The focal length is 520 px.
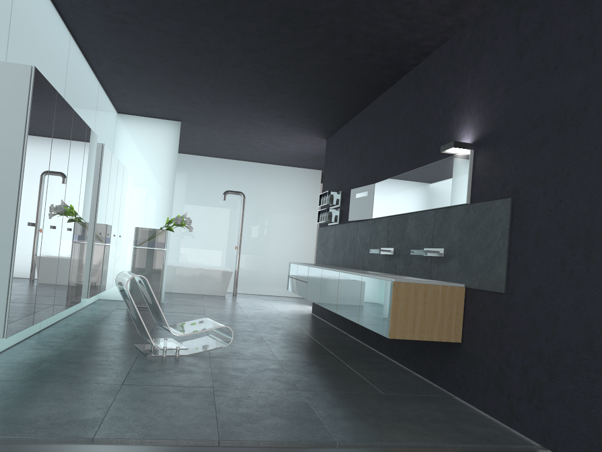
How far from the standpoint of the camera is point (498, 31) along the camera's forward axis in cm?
485

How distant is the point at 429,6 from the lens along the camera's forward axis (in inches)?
204

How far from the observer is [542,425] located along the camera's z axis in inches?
148

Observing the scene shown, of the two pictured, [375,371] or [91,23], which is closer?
[375,371]

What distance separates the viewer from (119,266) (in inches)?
414

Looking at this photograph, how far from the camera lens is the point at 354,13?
5.45m

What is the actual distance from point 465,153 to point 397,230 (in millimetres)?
1838

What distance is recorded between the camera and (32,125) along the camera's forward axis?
170 inches

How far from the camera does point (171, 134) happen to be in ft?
35.3

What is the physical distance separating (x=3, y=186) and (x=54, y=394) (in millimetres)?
1697

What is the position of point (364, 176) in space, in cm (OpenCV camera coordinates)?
(103, -98, 849)

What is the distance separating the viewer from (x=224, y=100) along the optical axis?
29.8 feet

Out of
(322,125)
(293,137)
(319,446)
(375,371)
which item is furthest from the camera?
(293,137)

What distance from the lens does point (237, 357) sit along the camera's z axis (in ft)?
19.6

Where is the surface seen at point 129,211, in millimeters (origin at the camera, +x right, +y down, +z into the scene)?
(-3487, -523, 10568)

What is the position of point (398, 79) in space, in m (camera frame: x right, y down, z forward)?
(1.37, -2.20, 7.29)

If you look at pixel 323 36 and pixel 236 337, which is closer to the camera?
pixel 323 36

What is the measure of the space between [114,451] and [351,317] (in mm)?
3412

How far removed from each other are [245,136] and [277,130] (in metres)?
1.16

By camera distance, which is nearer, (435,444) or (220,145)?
(435,444)

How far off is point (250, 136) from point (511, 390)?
880 cm

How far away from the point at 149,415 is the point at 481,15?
475 centimetres

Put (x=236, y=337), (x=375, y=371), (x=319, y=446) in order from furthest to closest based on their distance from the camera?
(x=236, y=337)
(x=375, y=371)
(x=319, y=446)
